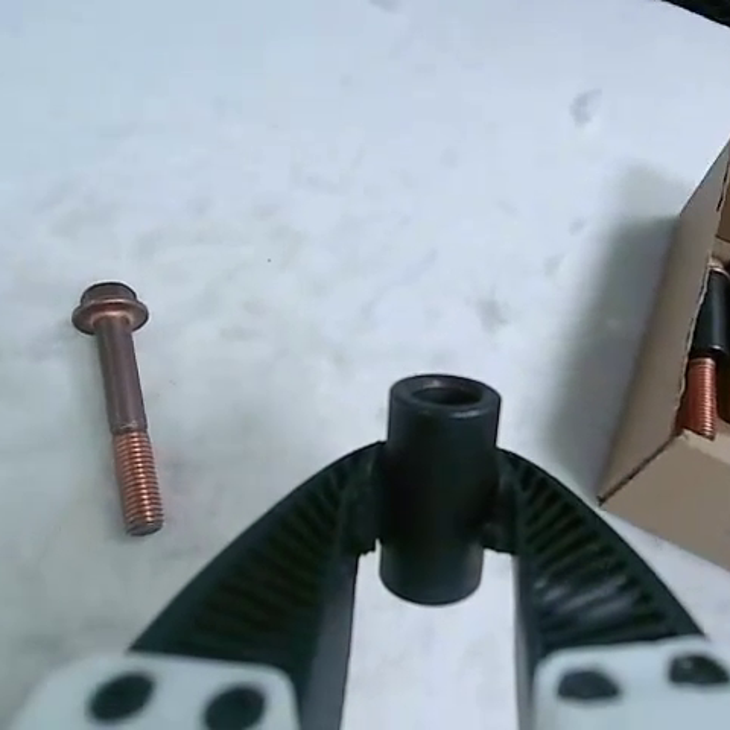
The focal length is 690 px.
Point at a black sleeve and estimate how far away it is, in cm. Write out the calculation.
Location: (444, 447)
Endpoints: (381, 489), (495, 491)
Size in pixels = sqrt((495 - 381)^2 + (491 - 489)^2) = 114 px
Real size ≈ 2.0 cm
Distance from the camera = focal length * real size / size in pixels = 690 * 2.0 / 114 = 12.1 cm
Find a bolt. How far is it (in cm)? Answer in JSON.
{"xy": [119, 403], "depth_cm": 19.2}
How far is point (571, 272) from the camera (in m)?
0.267
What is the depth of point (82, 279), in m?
0.230
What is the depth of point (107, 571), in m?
0.179
